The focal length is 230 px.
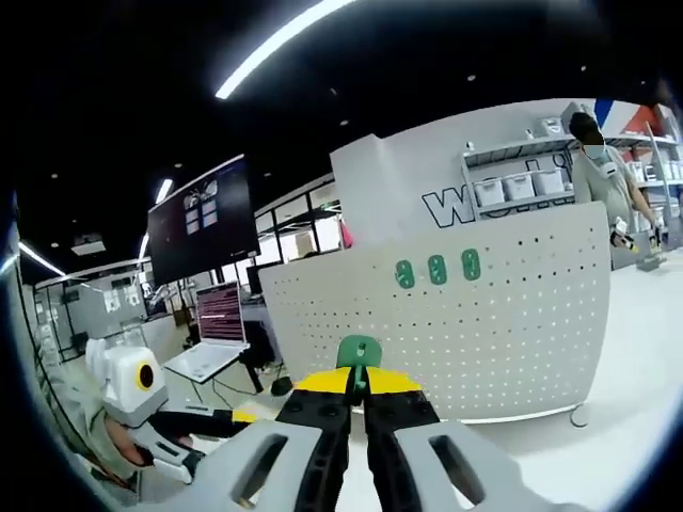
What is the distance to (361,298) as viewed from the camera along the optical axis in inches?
15.35

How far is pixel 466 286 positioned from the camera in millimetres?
297

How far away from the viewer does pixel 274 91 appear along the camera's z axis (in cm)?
173.4

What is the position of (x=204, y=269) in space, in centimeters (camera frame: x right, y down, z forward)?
(-53.0, 2.5, 67.2)

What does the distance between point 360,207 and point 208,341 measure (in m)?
2.484

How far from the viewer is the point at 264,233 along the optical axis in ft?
16.433

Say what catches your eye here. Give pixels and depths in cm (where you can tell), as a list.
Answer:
- dark monitor (203, 218): 64.6 cm
- laptop (218, 326): 75.6 cm
- green hook (359, 353): 12.7 cm
- pegboard (512, 320): 26.6 cm
- person (600, 171)

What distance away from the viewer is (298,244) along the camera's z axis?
4.502 m

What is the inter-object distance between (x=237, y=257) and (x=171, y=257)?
0.353m

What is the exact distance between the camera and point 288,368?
54.2 centimetres

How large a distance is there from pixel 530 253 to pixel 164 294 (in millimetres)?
4799

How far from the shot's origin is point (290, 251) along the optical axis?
4629mm

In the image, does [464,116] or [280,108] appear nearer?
[280,108]

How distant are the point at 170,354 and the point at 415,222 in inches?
186.10

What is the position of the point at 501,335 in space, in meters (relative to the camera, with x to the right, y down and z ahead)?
(0.222, 0.111, 0.277)

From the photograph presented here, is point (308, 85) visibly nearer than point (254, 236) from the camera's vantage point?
No

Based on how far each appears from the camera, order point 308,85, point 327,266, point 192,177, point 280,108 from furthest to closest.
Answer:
point 192,177, point 280,108, point 308,85, point 327,266

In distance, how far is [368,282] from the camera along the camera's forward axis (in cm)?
37.7
